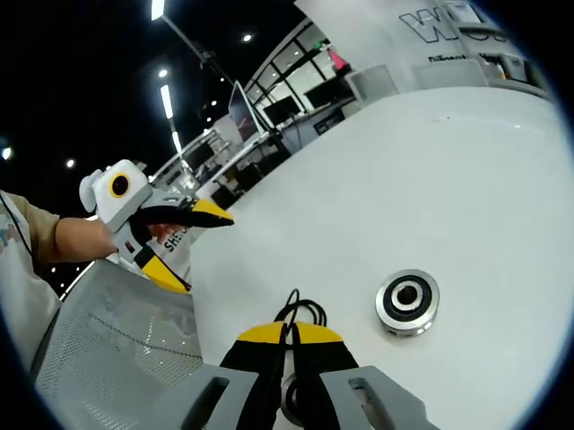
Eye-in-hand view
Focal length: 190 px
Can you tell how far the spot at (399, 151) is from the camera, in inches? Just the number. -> 10.4
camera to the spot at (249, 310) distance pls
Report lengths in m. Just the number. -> 0.184
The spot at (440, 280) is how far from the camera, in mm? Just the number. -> 98
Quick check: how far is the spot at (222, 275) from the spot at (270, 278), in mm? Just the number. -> 104
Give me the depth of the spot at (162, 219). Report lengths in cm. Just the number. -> 19.7
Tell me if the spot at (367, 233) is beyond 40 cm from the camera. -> No
